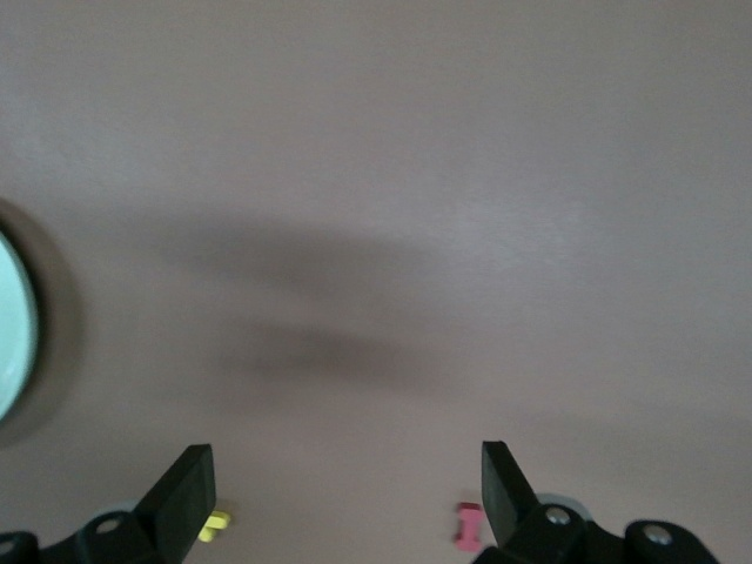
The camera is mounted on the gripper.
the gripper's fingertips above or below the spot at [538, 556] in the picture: Above.
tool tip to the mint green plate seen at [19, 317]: 287 millimeters.
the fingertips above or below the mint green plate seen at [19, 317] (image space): Below.
